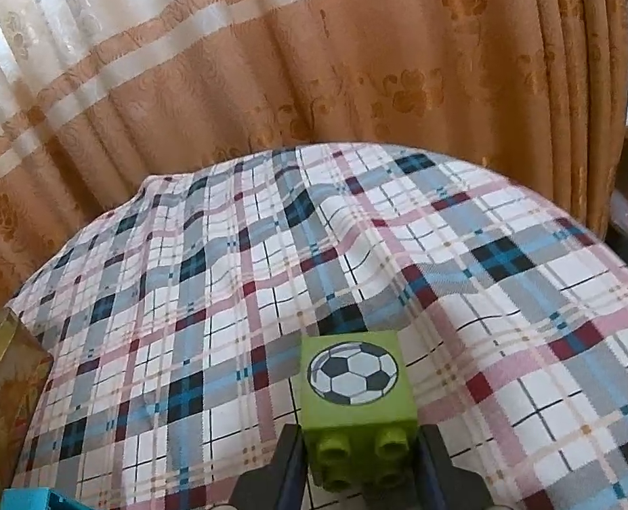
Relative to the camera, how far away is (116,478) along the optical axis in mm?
159

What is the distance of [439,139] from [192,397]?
1.920ft

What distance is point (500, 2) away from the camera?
0.492m

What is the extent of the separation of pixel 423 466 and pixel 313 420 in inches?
1.20

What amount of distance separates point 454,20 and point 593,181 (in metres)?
0.379

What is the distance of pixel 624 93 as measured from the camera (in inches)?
20.87

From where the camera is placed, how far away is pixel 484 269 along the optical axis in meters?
0.167

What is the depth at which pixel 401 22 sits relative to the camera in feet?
1.735

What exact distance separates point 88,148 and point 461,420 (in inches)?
22.78

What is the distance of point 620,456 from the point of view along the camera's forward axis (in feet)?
0.286

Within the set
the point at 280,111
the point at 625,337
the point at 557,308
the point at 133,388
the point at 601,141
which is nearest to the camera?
the point at 625,337

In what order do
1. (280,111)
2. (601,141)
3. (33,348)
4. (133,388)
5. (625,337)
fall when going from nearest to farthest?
(625,337) < (133,388) < (33,348) < (280,111) < (601,141)

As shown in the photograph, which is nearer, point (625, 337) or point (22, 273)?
point (625, 337)

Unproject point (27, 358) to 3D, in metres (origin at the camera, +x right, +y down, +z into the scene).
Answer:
(-0.199, 0.060, 0.230)

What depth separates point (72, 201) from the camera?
1.801 ft

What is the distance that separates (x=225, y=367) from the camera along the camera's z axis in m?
0.188

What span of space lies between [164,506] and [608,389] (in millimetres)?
173

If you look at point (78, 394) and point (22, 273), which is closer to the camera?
point (78, 394)

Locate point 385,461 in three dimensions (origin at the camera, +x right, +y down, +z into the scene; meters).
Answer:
(0.019, 0.055, 0.101)

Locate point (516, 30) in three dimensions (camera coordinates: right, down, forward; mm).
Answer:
(278, -345, 495)

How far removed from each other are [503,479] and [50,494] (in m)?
0.154

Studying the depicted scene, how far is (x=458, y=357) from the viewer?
141mm

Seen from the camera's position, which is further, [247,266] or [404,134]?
[404,134]
